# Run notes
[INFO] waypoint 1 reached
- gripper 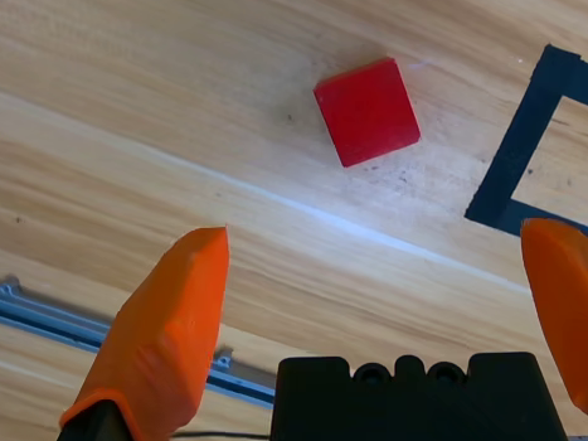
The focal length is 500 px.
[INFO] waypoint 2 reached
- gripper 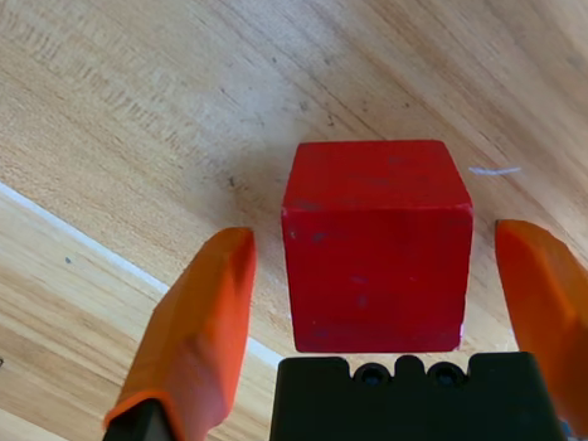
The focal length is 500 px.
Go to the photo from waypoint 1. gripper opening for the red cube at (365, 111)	4.0 centimeters
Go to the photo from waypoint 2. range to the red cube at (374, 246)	10.4 centimeters
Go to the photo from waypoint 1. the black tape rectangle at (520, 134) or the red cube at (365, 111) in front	The red cube
